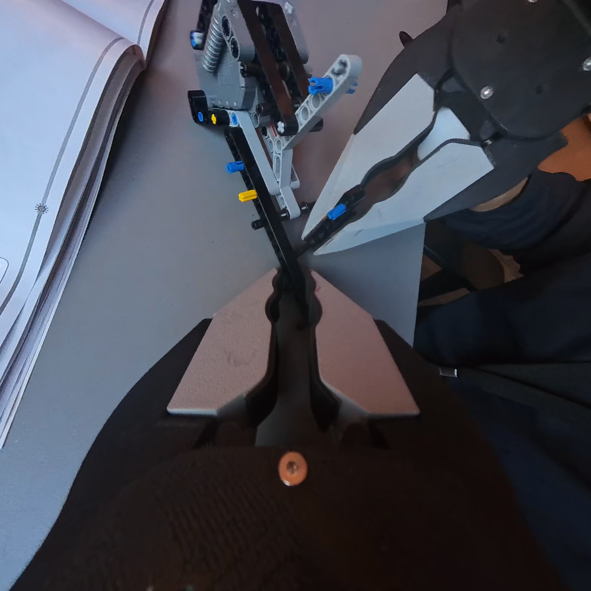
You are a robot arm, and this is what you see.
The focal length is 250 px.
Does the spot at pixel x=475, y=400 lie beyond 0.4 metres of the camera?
No

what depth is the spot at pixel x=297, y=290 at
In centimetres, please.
Maybe 14.7 centimetres.

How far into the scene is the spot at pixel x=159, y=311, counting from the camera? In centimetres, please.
I'd say 12.1 centimetres.

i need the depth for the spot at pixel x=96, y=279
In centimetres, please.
11.2 centimetres from the camera.

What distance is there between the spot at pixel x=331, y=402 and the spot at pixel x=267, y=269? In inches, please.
Around 3.9 inches.

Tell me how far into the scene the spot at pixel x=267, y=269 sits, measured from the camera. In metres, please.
0.153 metres, roughly.

